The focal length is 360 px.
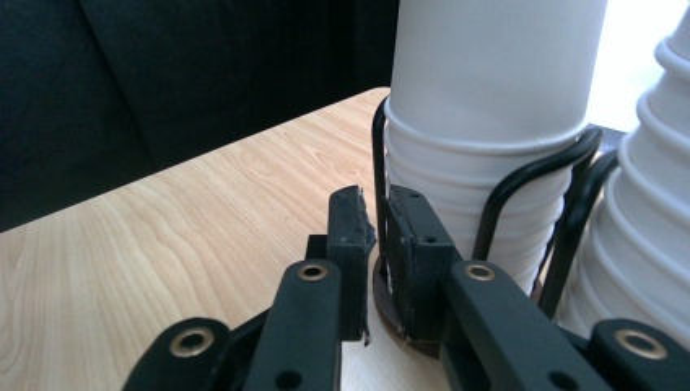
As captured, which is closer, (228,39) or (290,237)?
(290,237)

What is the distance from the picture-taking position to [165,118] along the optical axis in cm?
105.2

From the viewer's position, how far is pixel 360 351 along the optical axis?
0.210 meters

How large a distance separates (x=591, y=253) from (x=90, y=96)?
45.09 inches

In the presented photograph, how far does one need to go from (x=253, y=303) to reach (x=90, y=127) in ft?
3.231

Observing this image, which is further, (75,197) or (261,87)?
(261,87)

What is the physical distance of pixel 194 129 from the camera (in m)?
1.111

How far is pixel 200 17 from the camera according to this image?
3.261 feet

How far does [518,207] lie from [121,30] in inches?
42.92

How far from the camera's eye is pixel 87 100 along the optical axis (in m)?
0.928

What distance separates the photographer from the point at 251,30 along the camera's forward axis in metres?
1.087

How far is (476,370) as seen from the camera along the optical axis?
2.61 inches

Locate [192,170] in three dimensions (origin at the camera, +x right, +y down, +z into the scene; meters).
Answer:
(-0.171, -0.028, 0.399)

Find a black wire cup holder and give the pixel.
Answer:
(523, 175)

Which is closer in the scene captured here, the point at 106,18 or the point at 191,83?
the point at 106,18

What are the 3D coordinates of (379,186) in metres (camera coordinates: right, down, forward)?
(0.020, -0.005, 0.199)

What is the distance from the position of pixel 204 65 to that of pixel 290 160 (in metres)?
0.823

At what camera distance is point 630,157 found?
9.8 centimetres
